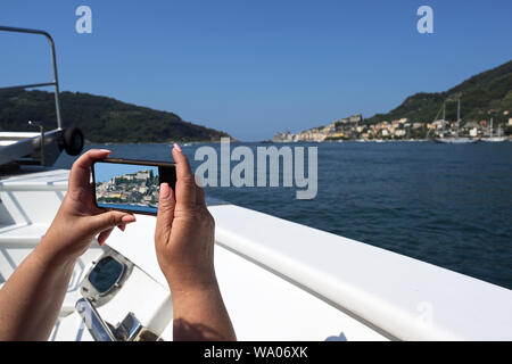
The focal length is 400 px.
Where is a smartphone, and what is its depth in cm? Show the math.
Location: (131, 183)
Edge pixels: (95, 185), (175, 181)
Apparent size = sqrt((175 - 95)**2 + (185 - 181)**2) = 80 px
True size ~ 12.5 cm
Distance = focal length * true size / apparent size = 400 * 12.5 / 80 = 62.5 cm
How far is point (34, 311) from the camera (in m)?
0.609
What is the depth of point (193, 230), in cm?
54.5
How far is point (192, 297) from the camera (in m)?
0.551
